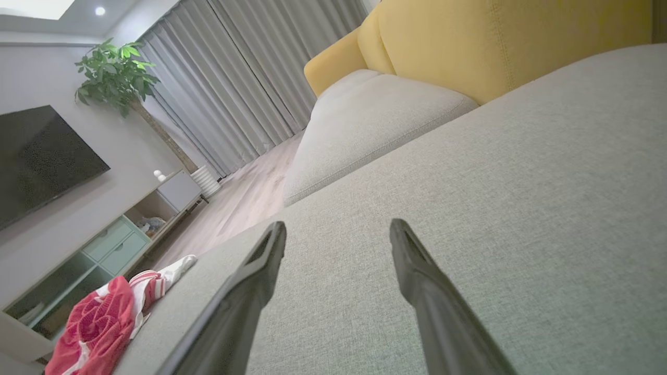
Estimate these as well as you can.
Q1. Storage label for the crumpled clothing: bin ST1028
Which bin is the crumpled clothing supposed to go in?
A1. Bin ST1028.

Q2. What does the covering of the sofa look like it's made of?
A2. It looks like a woven fabric.

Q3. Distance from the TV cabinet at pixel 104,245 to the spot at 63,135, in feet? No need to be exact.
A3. 4

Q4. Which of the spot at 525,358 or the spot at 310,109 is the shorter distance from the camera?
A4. spot at 525,358

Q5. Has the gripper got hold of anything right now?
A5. No, its two fingers are open with nothing between them.

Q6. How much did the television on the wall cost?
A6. The photo can't tell me that.

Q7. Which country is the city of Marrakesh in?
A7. Marrakesh is in Morocco.

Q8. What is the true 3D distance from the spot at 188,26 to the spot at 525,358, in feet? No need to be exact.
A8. 14

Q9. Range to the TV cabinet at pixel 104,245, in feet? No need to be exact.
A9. 6

